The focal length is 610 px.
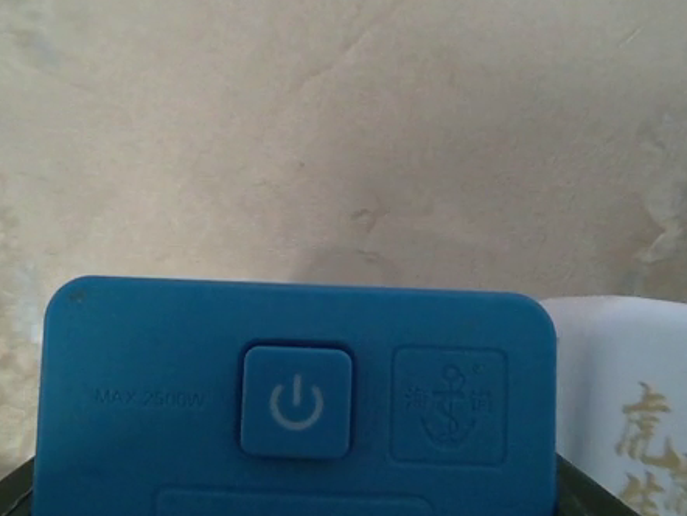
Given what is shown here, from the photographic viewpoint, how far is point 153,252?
20.6 cm

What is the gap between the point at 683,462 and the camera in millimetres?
108

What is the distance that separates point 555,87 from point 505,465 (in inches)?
6.34

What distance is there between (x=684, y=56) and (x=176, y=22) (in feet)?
0.542

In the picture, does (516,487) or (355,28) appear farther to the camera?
(355,28)

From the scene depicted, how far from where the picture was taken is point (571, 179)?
0.646 ft

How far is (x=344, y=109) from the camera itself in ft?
0.667

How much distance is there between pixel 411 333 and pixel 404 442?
0.037 feet

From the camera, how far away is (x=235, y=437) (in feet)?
0.210

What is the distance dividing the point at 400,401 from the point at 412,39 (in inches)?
6.45

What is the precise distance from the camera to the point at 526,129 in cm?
19.9

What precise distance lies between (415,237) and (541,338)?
13.3 cm

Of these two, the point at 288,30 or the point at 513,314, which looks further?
the point at 288,30

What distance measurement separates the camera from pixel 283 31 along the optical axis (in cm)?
20.6

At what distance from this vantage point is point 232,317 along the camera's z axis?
0.216 feet

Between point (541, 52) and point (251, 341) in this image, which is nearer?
point (251, 341)

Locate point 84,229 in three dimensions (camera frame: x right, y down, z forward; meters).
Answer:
(-0.092, -0.010, 0.208)

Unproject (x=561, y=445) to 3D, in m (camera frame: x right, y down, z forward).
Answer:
(0.040, 0.035, 0.116)

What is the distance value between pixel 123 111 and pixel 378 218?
0.320 feet

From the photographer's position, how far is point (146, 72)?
20.9 cm

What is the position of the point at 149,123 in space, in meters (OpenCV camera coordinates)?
(-0.068, -0.047, 0.208)
